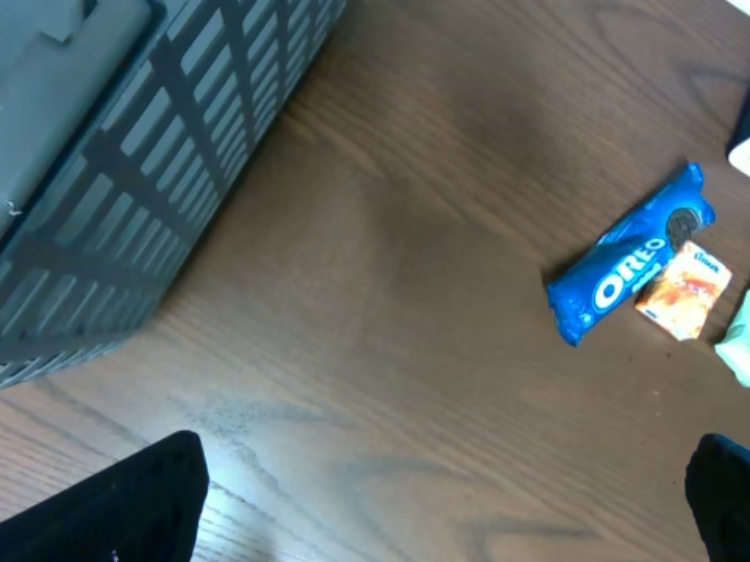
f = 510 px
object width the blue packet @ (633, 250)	5.4 cm
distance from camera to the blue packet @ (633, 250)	41.2 cm
